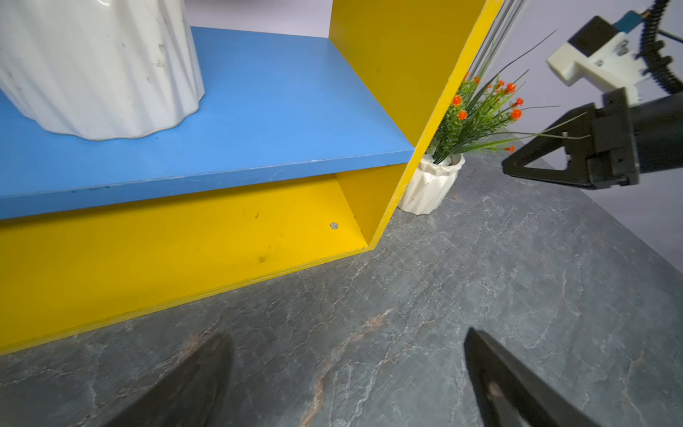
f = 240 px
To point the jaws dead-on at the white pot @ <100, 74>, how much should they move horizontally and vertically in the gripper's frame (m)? 0.113 metres left, 0.091 metres up
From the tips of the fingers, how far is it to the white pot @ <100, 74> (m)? 0.158 metres
